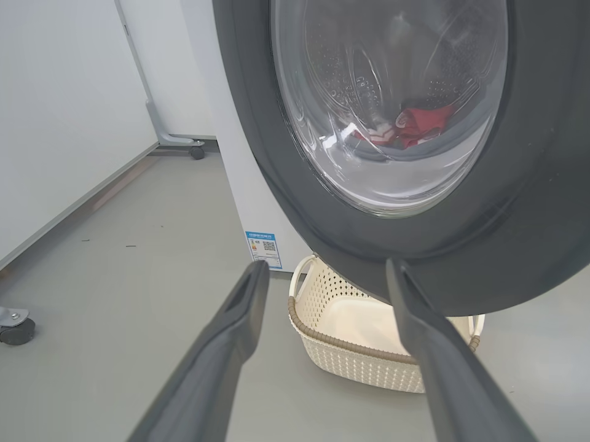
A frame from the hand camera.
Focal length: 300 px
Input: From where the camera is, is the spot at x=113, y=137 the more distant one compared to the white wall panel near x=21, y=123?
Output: yes
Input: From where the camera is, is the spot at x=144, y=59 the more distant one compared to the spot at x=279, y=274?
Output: yes
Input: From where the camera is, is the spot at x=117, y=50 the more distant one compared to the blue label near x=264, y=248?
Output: yes
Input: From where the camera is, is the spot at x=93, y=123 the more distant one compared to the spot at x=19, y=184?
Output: yes
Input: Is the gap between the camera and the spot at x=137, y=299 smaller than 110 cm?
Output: yes
